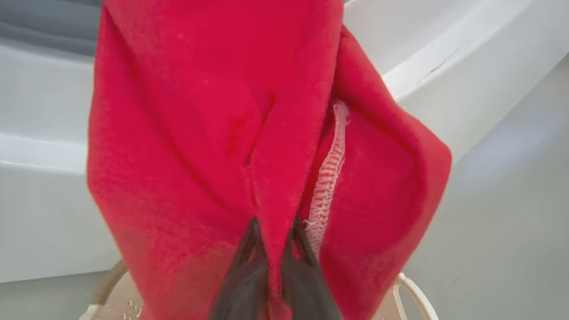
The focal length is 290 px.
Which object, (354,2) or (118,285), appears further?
(118,285)

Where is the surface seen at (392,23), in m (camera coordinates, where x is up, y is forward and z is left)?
(0.080, 0.172, -0.064)

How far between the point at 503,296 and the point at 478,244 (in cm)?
8.3

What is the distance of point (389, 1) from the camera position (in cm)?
16.3

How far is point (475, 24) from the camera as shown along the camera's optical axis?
0.168 m

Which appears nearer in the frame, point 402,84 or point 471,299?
point 402,84

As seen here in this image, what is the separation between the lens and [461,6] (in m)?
0.165

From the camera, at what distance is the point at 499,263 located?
460 millimetres

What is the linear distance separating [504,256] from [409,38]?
0.476 meters

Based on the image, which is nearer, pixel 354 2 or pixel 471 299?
pixel 354 2

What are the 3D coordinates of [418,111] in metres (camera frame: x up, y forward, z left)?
(0.037, 0.223, -0.103)

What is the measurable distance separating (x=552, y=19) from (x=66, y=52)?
283mm

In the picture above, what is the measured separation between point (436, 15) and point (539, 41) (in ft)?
0.278

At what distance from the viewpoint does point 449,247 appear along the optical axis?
1.508 feet

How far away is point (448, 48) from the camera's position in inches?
7.05

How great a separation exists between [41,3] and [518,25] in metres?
0.257

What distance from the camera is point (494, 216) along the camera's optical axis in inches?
20.47

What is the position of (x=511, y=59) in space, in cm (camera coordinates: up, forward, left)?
(7.0, 19.9, -15.8)

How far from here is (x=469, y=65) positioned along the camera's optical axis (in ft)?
0.635

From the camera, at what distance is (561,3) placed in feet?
0.547

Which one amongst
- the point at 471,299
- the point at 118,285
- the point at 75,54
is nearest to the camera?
the point at 75,54

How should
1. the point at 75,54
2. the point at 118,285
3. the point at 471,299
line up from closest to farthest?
the point at 75,54, the point at 118,285, the point at 471,299
